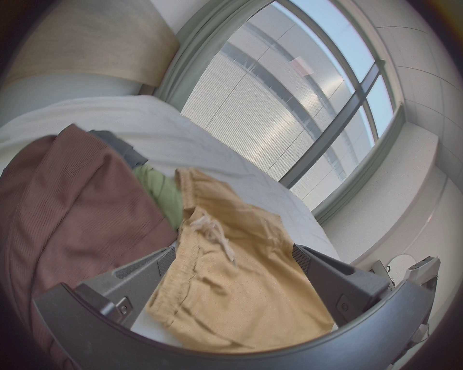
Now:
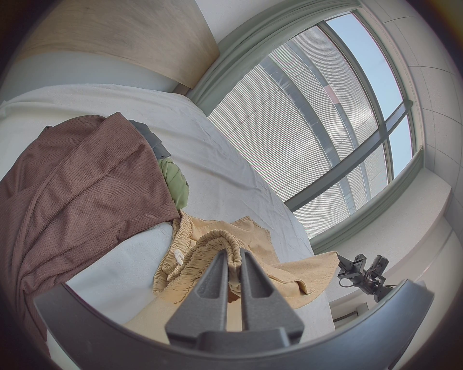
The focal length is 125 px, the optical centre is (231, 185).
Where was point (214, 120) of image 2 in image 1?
[187, 114]
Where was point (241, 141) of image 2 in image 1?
[221, 129]
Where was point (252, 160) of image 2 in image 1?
[237, 146]
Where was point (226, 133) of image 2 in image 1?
[204, 124]
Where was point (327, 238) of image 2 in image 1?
[327, 207]
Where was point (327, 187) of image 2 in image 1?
[317, 157]
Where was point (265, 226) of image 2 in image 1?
[270, 211]
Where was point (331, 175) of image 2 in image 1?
[317, 147]
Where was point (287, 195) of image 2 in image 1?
[277, 174]
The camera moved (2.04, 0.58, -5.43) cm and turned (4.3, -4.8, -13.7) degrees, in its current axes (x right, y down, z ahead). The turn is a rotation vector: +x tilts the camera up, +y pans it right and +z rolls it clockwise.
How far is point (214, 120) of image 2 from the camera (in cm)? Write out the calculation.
Match in image 1: (187, 114)
Lens distortion: too large to triangulate
Depth by eye ≈ 109.2 cm
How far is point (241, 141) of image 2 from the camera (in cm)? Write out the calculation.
Match in image 1: (221, 129)
Lens distortion: small
Without the rotation = (221, 129) rotated by (-4.3, 4.8, 13.7) degrees = (244, 140)
Disparity in x = 244 - 241 = 3 px, too small to triangulate
Depth by eye ≈ 117.9 cm
